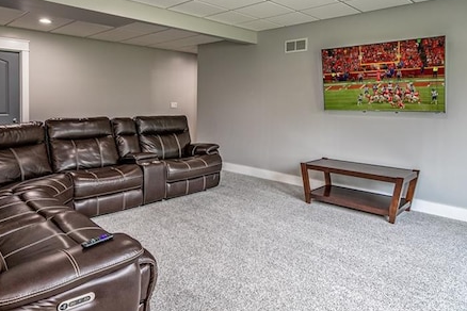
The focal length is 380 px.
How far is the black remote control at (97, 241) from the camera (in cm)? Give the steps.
Edges: (81, 247), (113, 235)
Actual span across the view ≈ 14.9 cm
Span in pixels = √((113 - 81)² + (247 - 235)²) = 34 px
Distance = focal length · actual span / span in pixels = 380 · 14.9 / 34 = 166.5 cm
